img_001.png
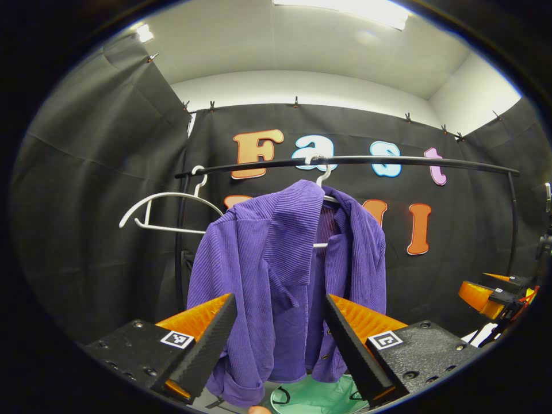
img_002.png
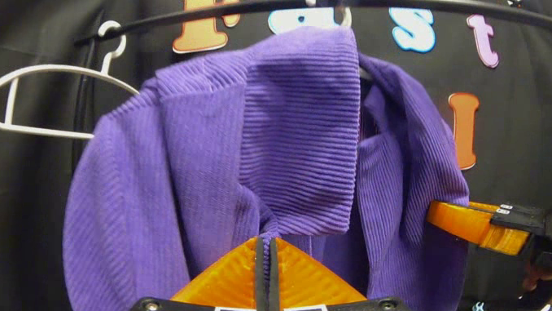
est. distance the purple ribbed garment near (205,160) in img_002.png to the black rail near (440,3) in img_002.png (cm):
27.6
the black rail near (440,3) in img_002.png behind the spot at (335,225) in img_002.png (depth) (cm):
3.2
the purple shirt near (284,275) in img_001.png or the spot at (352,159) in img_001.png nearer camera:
purple shirt near (284,275) in img_001.png
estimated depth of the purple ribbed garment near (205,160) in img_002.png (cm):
13.7
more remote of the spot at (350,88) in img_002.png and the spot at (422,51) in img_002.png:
spot at (422,51) in img_002.png
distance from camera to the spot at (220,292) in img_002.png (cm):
8.9
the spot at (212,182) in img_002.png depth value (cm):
13.7
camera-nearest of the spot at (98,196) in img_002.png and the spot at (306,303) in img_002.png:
spot at (306,303) in img_002.png
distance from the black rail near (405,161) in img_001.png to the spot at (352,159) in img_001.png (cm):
10.8
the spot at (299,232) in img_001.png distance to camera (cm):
25.2
